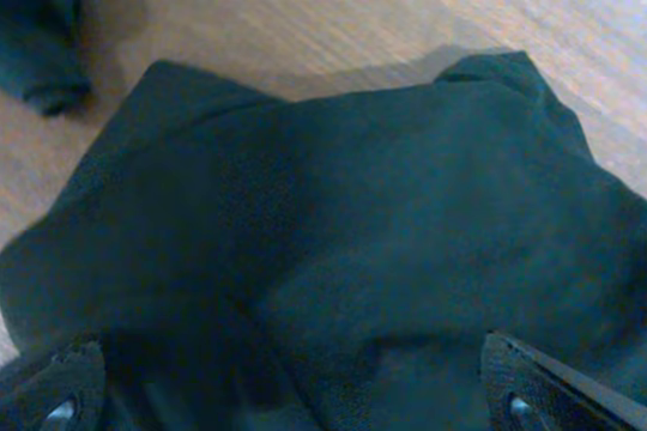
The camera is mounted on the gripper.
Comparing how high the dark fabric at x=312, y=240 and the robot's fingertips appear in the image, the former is higher.
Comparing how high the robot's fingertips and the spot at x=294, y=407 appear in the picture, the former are higher.
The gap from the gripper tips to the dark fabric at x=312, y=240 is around 3.7 inches.
